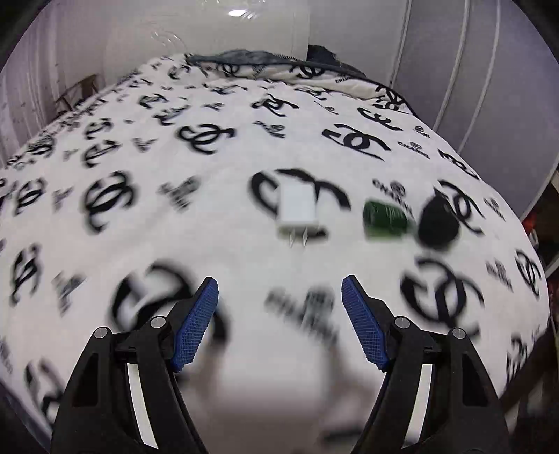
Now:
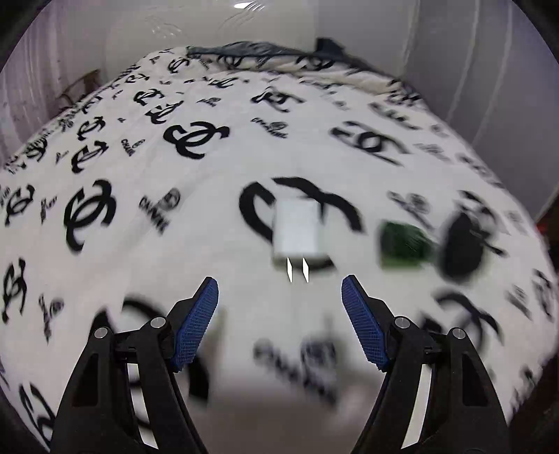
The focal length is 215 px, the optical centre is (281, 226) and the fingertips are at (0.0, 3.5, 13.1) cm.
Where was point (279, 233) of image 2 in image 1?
[282, 210]
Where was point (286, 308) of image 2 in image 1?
[291, 266]
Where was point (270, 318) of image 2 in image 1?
[279, 274]
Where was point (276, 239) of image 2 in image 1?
[280, 215]
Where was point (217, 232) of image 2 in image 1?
[231, 211]
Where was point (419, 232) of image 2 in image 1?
[399, 210]
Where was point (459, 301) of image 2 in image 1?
[439, 266]
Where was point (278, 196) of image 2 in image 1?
[281, 182]
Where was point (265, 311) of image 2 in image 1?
[274, 269]
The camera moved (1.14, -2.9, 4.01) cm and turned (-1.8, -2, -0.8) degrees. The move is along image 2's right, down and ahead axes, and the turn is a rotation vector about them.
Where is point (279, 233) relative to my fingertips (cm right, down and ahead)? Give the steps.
Same point in image 1: (282, 210)
Lens distortion: small
Corrected for the turn = (282, 210) rotated by (1.8, 2, 0.8) degrees = (290, 203)
Disparity in y = 203 - 233 = -30 px
Pixels from centre = 203 - 226 = -23 px
Depth = (focal length · move down - pixels from centre · move ahead) / disparity = (215 · (-2.9) - (-23) · 4.01) / (-30) = (-623.5 - (-92.23)) / (-30) = -531.27 / (-30) = 17.7 cm
Right of the camera = (x - centre x) · depth / focal length = (279 - 281) · 17.7 / 215 = -0.2 cm
Down from the camera = (y - centre y) · depth / focal length = (233 - 226) · 17.7 / 215 = 0.6 cm
From the fingertips = (right, down, depth) - fingertips = (-0.2, 0.6, 17.7) - (0.0, 3.5, 13.1) = (-0.2, -2.9, 4.6) cm
If I closed now, would that point be between the fingertips? no
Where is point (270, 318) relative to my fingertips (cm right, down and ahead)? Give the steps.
Same point in image 1: (279, 274)
Lens distortion: too large to triangulate
Depth ≈ 13.7 cm
Right of the camera ≈ -0.7 cm
Down from the camera ≈ 6.3 cm
From the fingertips = (right, down, depth) - fingertips = (-0.7, 6.3, 13.7) - (0.0, 3.5, 13.1) = (-0.7, 2.8, 0.6) cm
If I closed now, would that point be between the fingertips? no
